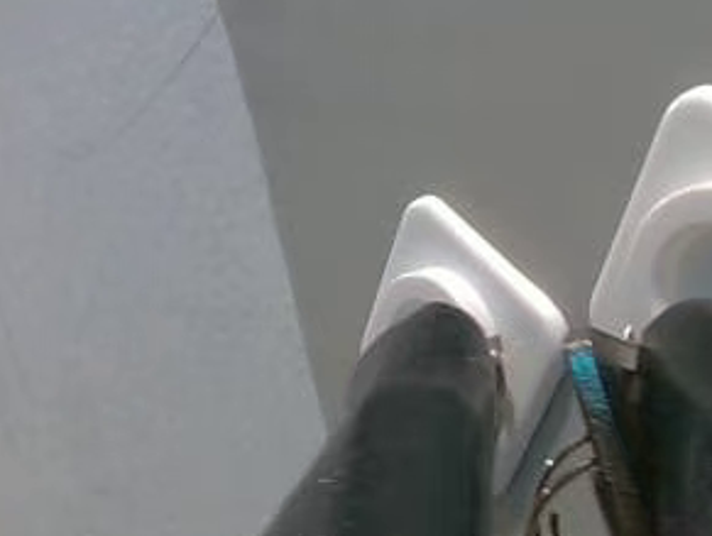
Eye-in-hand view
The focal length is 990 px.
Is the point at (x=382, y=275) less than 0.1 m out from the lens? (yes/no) No
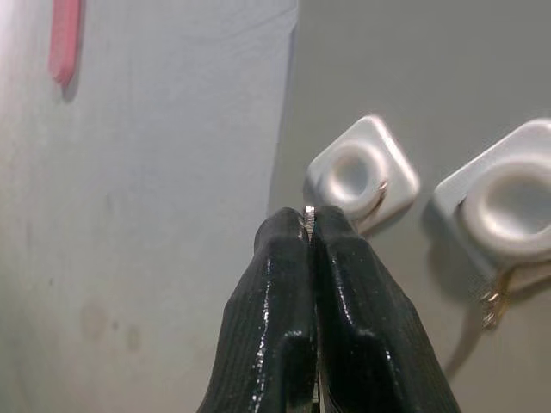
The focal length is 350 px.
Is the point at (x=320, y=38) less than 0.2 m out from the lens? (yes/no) Yes
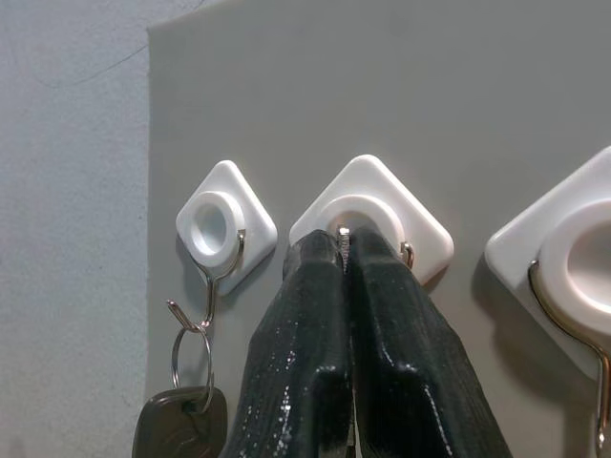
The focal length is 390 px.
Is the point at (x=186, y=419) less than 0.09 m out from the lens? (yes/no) No
